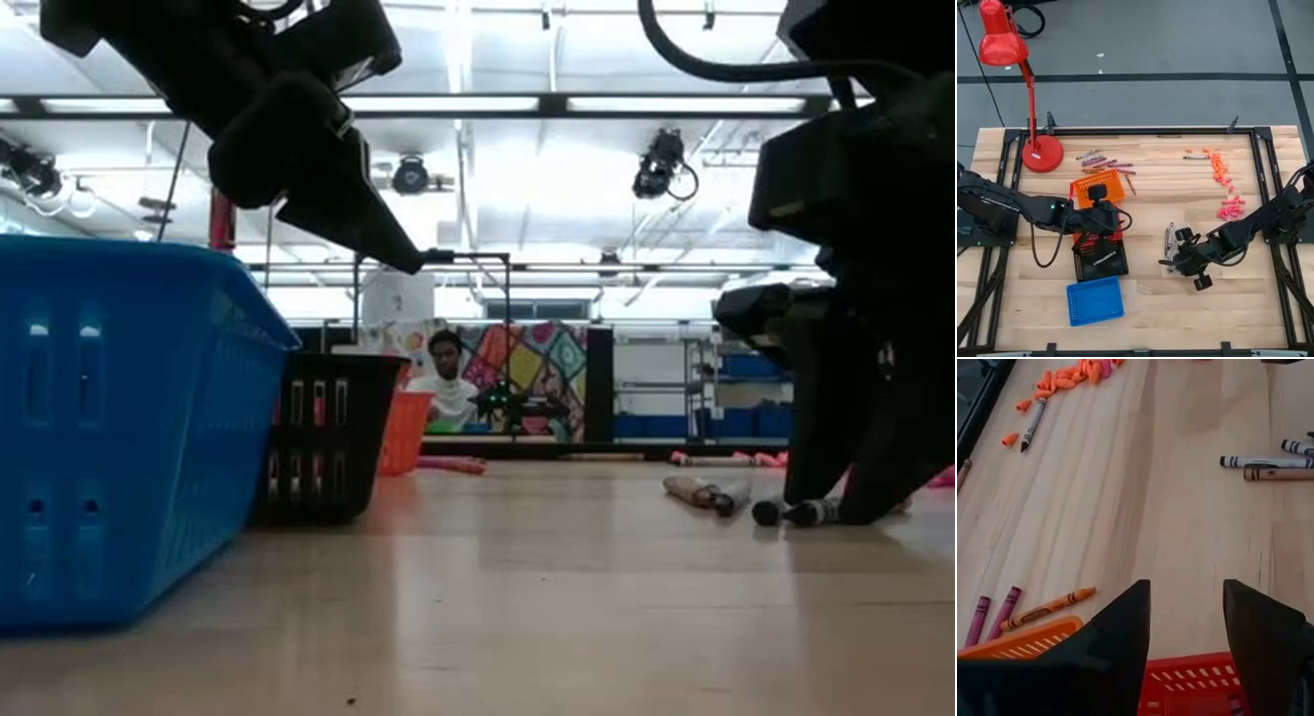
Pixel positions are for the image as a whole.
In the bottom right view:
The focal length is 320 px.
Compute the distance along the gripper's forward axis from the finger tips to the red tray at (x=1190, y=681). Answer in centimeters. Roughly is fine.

Approximately 5 cm.

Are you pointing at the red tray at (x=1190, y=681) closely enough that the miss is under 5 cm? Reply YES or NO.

NO.

